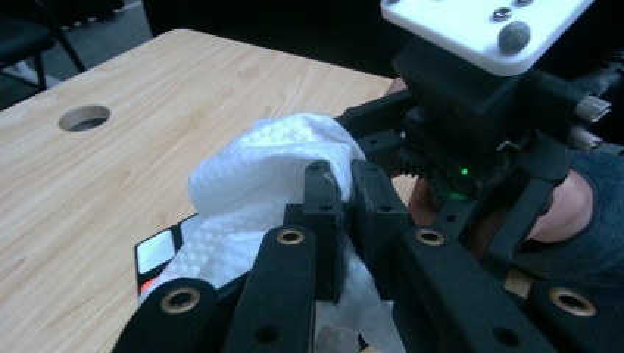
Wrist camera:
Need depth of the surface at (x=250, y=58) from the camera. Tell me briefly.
The distance from the camera to the surface at (x=250, y=58) is 45.7 cm.

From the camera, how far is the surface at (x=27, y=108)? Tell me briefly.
In this image, the depth of the surface at (x=27, y=108) is roughly 35.0 cm.

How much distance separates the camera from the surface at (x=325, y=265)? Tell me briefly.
From the lens, the surface at (x=325, y=265) is about 7.8 cm away.

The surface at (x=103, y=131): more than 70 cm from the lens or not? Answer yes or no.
no

